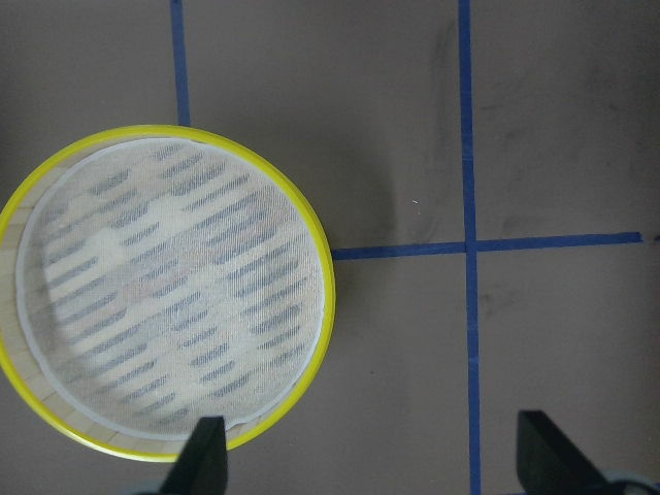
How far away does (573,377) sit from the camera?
43.6 cm

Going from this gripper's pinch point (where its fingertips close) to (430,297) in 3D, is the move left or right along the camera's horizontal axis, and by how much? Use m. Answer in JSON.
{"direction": "right", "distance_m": 0.076}

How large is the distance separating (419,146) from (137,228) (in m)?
0.237

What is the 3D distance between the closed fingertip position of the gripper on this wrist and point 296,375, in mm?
176

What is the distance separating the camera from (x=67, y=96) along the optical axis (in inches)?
15.99

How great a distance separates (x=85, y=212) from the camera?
32.8 centimetres

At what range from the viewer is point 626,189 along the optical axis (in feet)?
1.377

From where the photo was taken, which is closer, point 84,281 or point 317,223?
point 317,223

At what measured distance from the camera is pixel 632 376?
436 millimetres

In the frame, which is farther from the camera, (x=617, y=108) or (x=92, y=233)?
(x=617, y=108)

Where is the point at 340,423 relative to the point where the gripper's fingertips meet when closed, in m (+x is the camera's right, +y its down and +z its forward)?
(-0.004, 0.103, 0.277)

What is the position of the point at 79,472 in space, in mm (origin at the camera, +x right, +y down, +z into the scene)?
(-233, 208, 440)

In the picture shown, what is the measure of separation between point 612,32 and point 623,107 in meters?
0.064

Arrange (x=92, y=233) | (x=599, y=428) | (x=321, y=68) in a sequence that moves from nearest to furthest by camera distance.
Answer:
1. (x=92, y=233)
2. (x=321, y=68)
3. (x=599, y=428)

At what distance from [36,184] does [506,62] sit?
0.371 metres

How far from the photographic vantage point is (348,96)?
40.9cm

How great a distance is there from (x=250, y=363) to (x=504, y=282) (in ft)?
0.768

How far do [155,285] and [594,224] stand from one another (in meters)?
0.369

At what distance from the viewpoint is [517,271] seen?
426mm

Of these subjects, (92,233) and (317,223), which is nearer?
(317,223)

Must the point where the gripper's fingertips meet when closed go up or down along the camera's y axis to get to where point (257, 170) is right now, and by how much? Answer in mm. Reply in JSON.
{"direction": "up", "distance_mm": 110}

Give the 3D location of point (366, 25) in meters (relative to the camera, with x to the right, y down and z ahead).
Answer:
(0.029, -0.187, 0.404)

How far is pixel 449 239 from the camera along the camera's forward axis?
0.422 meters

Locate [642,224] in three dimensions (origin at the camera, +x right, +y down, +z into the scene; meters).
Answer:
(0.275, -0.021, 0.423)

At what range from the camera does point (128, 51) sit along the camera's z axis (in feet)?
1.323

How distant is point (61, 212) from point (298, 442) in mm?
278

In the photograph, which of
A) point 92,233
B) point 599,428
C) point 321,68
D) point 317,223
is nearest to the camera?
point 317,223
